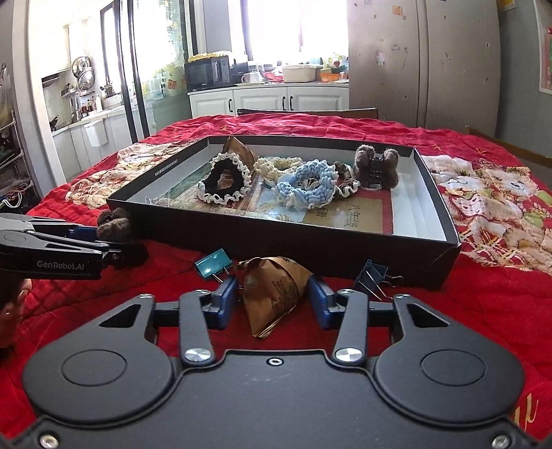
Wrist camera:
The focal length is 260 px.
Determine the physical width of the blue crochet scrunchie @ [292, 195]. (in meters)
0.065 meters
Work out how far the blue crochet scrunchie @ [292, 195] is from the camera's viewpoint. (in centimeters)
23.8 centimeters
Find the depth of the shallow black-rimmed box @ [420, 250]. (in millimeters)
142 millimeters
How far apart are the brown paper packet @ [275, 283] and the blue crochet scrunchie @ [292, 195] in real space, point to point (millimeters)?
119 millimeters
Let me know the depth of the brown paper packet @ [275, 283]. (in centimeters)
13.4 centimeters
